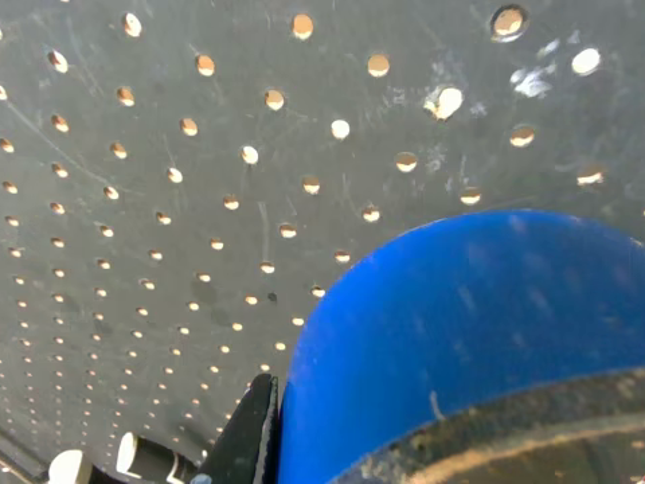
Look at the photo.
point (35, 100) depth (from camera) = 127 millimetres
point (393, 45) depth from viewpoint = 99 millimetres
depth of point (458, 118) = 107 millimetres
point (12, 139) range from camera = 138 millimetres
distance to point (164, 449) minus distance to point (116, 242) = 68 millimetres
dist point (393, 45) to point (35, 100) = 106 millimetres
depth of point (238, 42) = 105 millimetres
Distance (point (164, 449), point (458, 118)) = 216 millimetres
